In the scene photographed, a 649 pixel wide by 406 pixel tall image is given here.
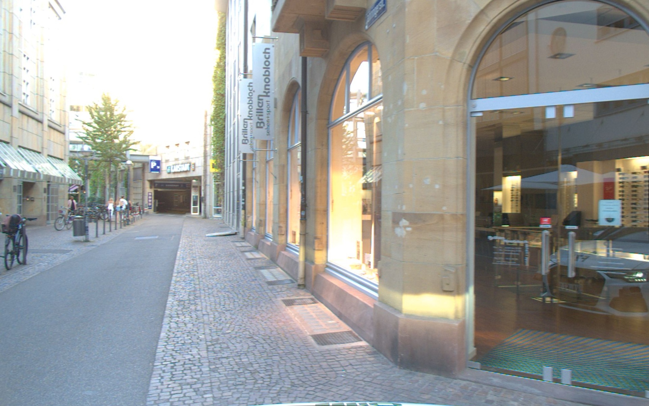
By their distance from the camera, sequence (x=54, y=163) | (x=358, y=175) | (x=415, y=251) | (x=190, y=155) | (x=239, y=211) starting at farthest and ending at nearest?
(x=190, y=155), (x=54, y=163), (x=239, y=211), (x=358, y=175), (x=415, y=251)

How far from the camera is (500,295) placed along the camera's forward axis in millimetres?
8583

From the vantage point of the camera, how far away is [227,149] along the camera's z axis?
1271 inches

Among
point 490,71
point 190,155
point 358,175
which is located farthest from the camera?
point 190,155

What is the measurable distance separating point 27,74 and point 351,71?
26.1m

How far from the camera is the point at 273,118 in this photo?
1282cm

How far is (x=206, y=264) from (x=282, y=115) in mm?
3774

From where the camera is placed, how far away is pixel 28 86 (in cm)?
2806

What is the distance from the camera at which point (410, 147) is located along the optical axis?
191 inches

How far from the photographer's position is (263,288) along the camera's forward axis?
9.23 m

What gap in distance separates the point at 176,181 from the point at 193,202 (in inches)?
321

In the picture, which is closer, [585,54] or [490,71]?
[585,54]

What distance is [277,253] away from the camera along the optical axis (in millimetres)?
12539

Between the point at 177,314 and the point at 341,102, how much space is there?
3.89 meters

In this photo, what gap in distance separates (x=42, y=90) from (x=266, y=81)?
74.5ft

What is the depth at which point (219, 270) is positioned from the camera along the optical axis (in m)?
11.7

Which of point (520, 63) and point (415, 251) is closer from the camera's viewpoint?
point (415, 251)

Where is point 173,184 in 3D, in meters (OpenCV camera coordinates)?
(-15.99, -1.47, 55.66)

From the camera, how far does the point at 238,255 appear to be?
14370 mm

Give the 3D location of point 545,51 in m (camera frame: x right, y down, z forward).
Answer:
(2.48, -1.61, 6.27)

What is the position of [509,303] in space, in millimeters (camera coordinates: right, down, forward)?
(2591, 1423, 7850)

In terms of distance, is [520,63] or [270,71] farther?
[270,71]

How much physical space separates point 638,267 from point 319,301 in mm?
4699
